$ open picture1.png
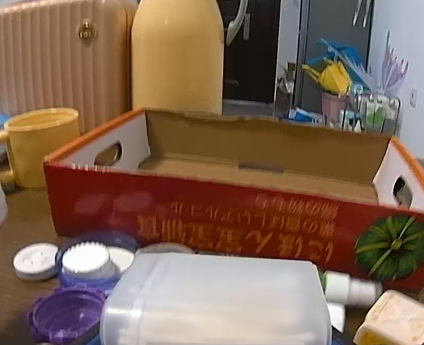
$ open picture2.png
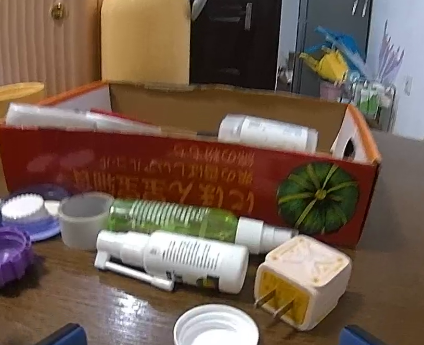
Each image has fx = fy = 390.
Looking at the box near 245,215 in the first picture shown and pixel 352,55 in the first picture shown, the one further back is pixel 352,55 in the first picture shown.
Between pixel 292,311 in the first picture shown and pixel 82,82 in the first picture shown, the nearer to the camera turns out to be pixel 292,311 in the first picture shown.
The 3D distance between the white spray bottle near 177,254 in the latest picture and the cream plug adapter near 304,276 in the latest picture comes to 0.08 m.
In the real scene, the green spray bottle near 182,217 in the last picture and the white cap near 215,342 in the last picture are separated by 0.09 m, point to point.
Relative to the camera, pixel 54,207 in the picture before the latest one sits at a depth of 0.32 m.
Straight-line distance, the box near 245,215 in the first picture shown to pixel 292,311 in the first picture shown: 0.16 m.
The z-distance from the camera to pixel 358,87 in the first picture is 2.23 m.
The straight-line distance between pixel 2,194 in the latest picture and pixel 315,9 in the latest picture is 2.91 m.
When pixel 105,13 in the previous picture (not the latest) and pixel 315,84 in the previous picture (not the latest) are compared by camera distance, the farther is pixel 315,84 in the previous picture (not the latest).
